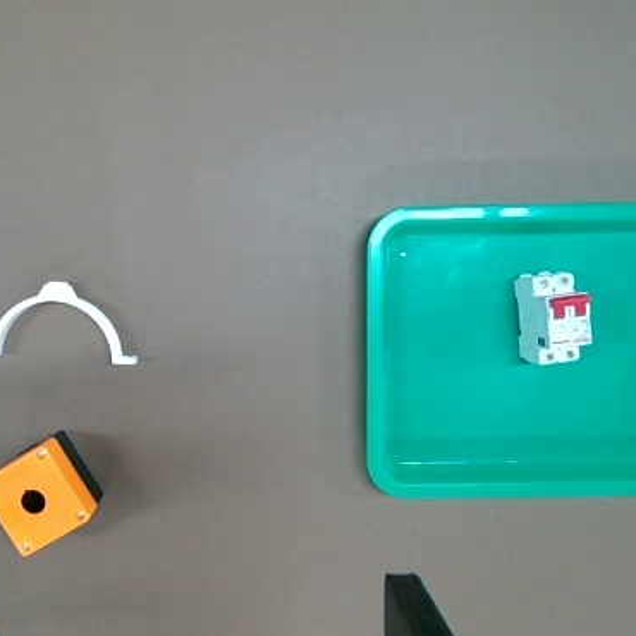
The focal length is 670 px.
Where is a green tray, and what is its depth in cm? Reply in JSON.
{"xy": [635, 420], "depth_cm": 62.3}
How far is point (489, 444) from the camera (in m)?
0.630
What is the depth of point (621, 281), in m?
0.609
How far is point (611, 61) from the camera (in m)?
0.589
